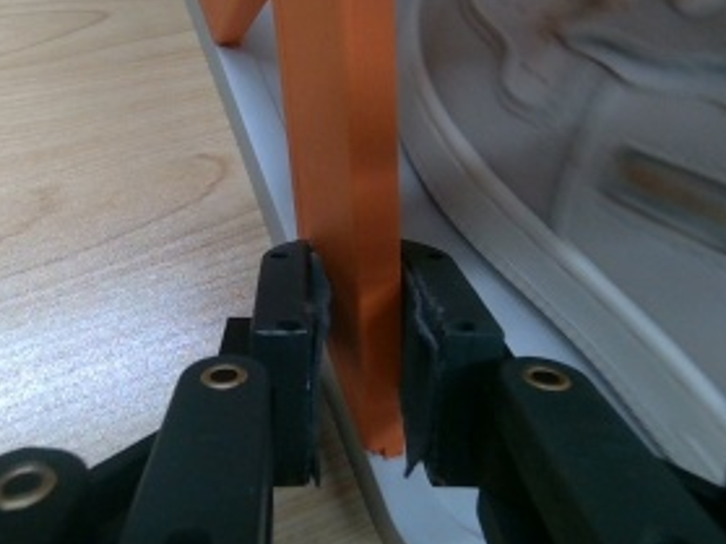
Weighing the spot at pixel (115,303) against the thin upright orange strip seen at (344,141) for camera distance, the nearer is the thin upright orange strip seen at (344,141).
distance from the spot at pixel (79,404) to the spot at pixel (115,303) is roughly 2 cm
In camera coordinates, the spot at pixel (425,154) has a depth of 14 cm.
